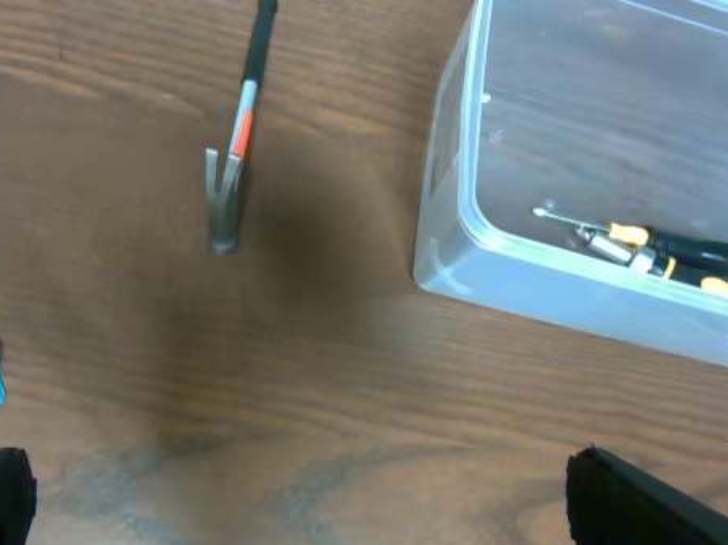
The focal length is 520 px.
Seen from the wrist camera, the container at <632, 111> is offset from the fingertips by 22.8 cm right.
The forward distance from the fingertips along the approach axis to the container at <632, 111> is 32.3 cm.
